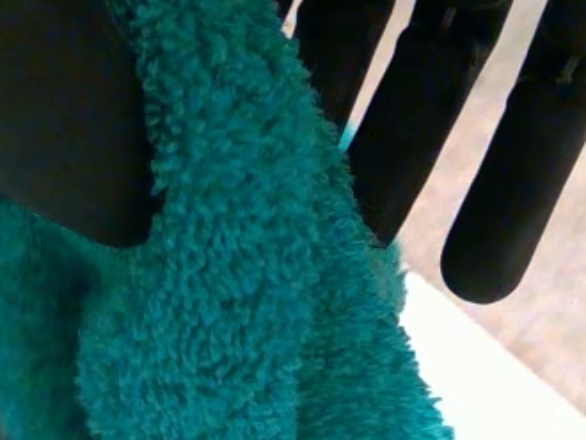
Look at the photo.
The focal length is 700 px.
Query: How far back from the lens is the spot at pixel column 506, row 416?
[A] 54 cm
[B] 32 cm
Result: A
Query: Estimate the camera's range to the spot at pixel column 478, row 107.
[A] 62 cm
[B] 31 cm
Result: A
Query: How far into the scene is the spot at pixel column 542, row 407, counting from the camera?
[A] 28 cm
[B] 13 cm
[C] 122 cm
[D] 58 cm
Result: D
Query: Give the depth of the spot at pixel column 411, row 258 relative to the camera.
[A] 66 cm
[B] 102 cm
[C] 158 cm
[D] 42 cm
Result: A
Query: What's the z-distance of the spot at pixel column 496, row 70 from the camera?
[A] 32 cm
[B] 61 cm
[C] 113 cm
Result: B
